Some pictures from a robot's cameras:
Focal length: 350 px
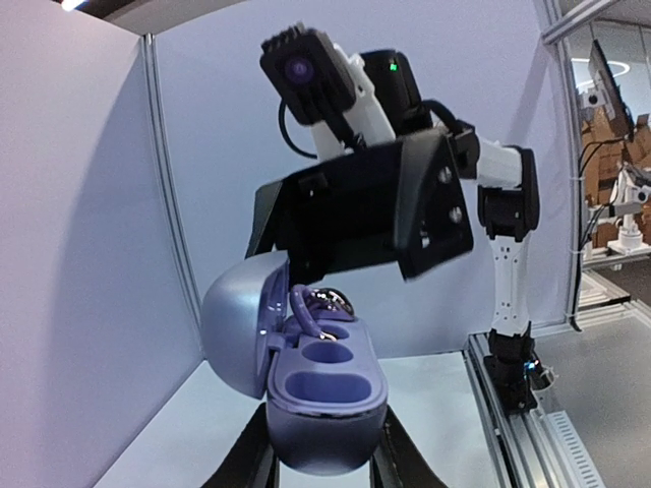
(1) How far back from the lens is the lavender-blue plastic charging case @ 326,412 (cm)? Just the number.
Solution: 6.1
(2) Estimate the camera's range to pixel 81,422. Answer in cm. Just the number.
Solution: 47.4
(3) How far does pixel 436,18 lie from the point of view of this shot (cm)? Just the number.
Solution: 64.9
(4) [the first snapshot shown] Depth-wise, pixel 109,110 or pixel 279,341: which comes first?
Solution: pixel 279,341
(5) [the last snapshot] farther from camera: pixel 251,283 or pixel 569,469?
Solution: pixel 569,469
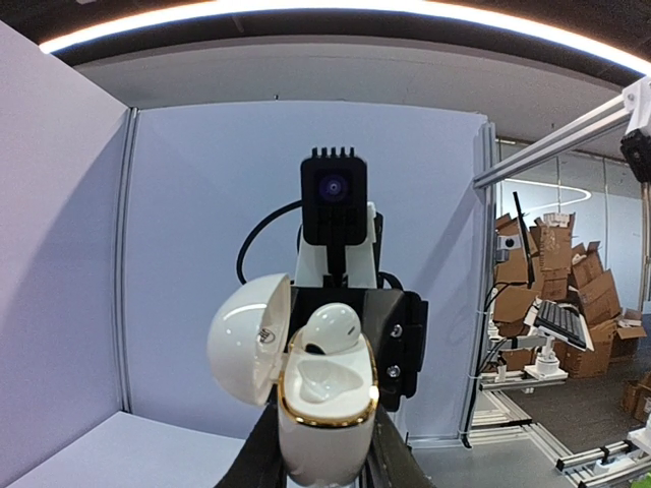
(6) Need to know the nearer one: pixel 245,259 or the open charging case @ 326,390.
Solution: open charging case @ 326,390
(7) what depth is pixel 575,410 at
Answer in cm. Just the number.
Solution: 216.0
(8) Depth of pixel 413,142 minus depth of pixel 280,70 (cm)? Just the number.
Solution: -174.2
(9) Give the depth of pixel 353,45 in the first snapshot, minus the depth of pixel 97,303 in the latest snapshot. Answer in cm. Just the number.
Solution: -11.5
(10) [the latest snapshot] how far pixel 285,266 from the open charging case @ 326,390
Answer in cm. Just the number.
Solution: 82.5
